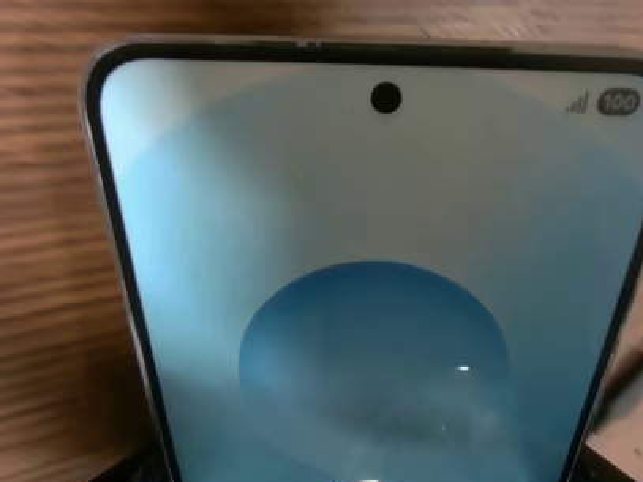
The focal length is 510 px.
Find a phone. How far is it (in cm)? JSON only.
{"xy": [383, 203], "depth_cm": 6.0}
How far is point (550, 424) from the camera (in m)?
0.079
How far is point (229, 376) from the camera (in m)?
0.072
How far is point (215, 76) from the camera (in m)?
0.053
